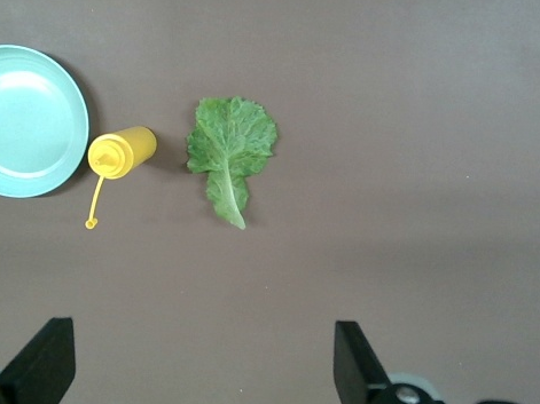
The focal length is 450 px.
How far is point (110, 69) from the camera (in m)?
0.583
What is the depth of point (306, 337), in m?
0.647
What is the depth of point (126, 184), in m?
0.612
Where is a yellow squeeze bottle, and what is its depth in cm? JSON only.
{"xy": [122, 152], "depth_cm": 45.1}
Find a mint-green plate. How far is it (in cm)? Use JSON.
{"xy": [14, 120], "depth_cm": 59.1}
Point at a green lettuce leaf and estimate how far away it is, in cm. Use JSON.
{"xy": [232, 152], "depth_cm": 57.6}
